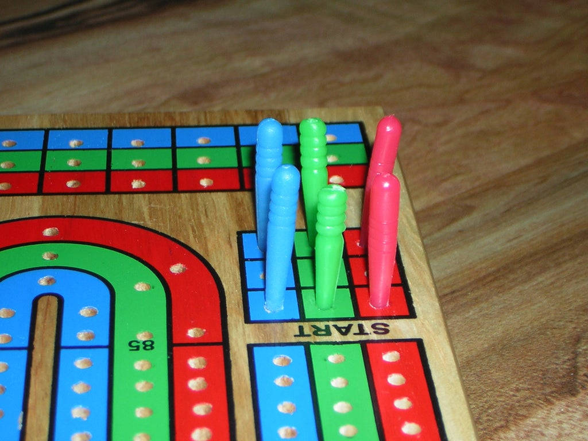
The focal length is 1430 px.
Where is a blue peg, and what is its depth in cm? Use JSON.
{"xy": [280, 235], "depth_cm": 25.7}
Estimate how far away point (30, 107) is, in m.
0.339
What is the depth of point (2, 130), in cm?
31.0
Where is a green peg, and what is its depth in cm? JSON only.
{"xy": [313, 169], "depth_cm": 27.4}
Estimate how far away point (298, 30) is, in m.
0.377
